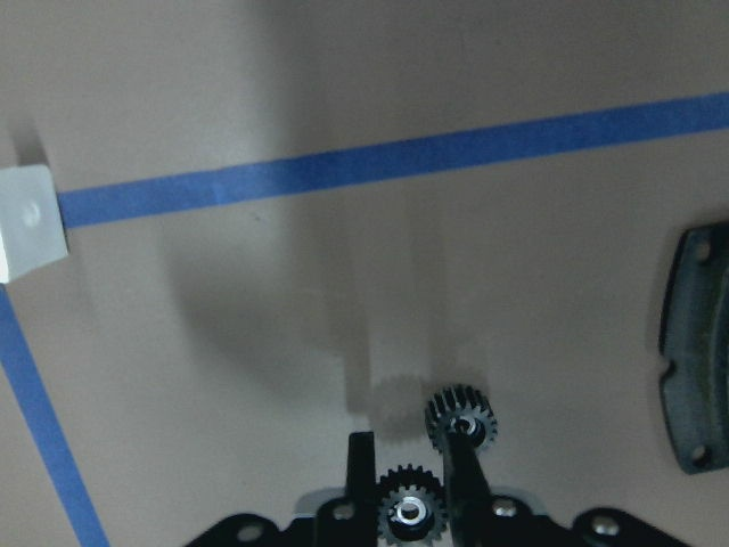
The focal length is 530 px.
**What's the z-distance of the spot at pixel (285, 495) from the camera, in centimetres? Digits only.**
18.0

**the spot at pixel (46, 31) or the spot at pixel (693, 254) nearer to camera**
spot at pixel (46, 31)

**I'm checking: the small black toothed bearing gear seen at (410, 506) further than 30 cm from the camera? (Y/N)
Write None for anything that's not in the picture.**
N

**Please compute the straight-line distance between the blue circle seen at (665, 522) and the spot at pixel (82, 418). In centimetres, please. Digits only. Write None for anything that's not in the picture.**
None

